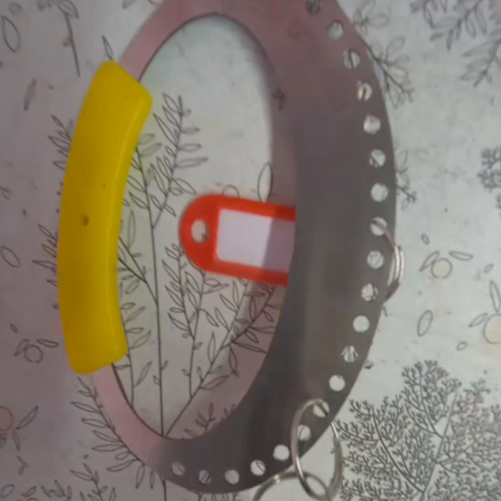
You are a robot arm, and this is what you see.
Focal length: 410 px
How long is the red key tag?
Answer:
Approximately 3.5 cm.
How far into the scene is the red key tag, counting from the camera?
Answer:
Approximately 12.5 cm.
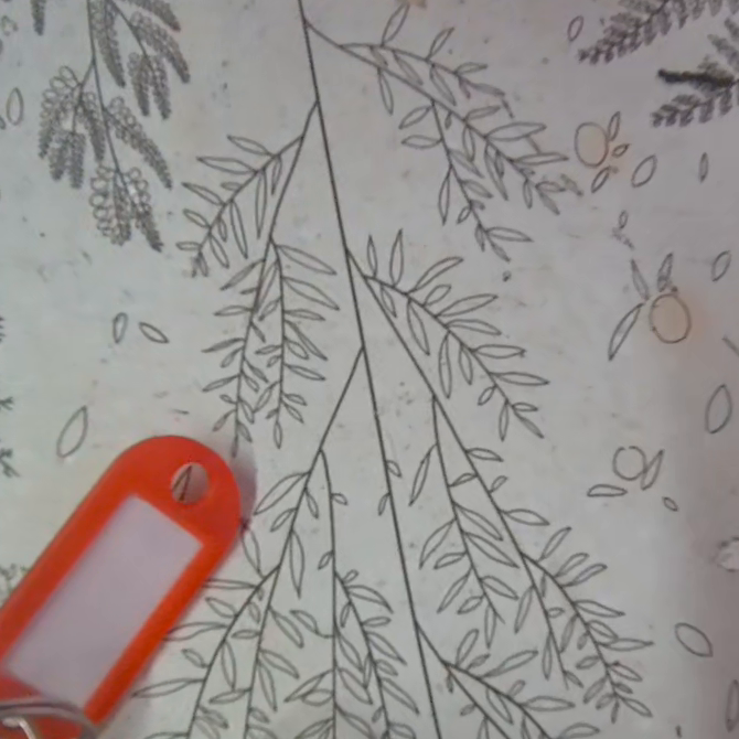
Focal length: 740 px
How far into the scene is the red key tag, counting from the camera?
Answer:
Approximately 11.4 cm.
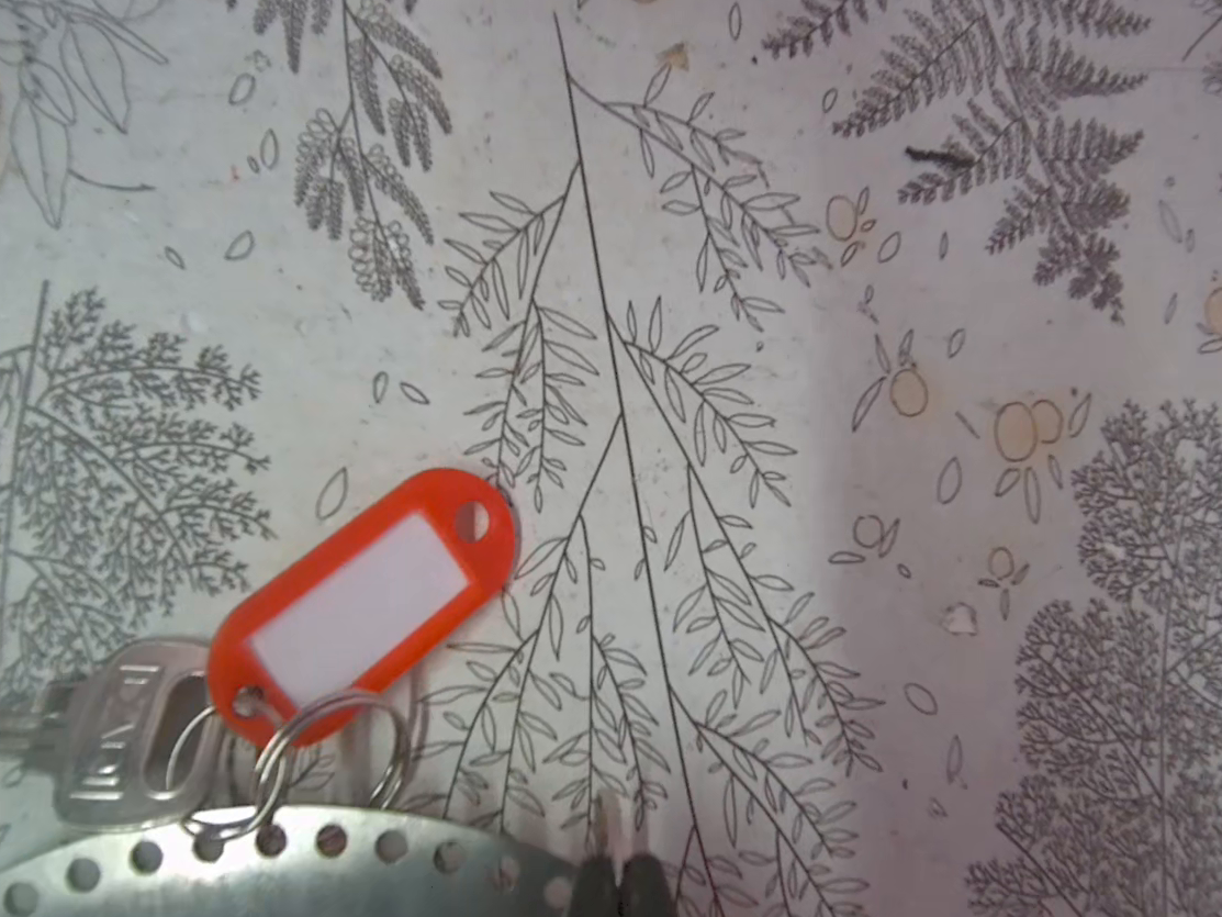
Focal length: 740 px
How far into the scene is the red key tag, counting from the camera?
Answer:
Approximately 11.4 cm.
